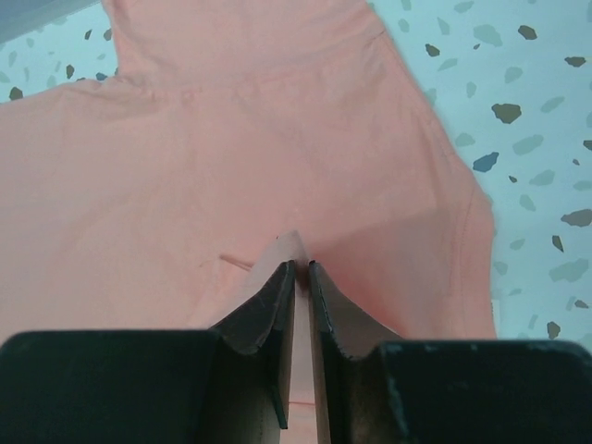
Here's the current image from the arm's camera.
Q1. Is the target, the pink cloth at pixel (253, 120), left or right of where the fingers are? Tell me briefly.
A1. From the hand's current position, the pink cloth at pixel (253, 120) is to the left.

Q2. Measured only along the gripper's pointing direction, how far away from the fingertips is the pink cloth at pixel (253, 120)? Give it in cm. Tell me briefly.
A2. The approach-axis offset between the TCP and the pink cloth at pixel (253, 120) is 17.1 cm.

